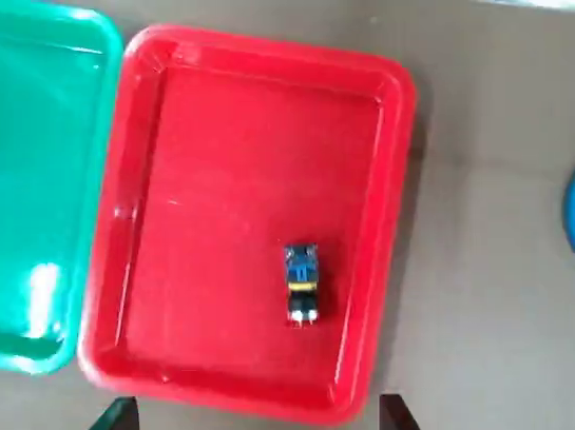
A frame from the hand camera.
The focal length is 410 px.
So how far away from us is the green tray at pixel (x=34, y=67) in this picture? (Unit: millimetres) 393mm
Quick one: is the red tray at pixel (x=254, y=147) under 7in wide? no
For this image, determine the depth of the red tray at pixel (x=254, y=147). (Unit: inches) 15.3in
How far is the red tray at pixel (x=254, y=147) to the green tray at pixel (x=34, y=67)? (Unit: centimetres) 22.9cm
